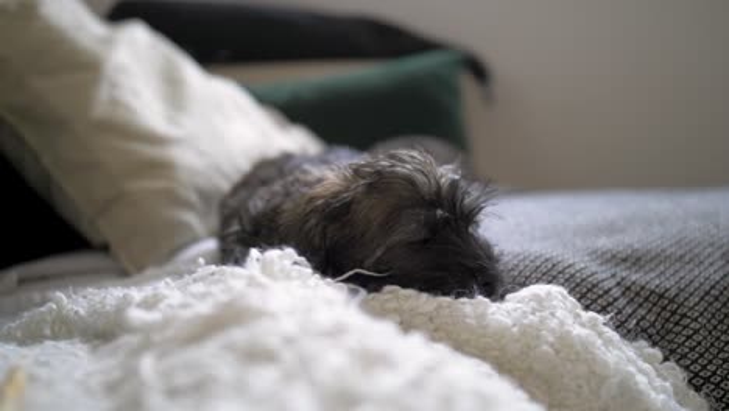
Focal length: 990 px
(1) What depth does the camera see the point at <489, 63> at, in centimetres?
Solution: 195 centimetres
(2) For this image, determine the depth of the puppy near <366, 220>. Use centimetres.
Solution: 109 centimetres
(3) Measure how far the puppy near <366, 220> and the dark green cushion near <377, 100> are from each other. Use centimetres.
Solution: 60 centimetres
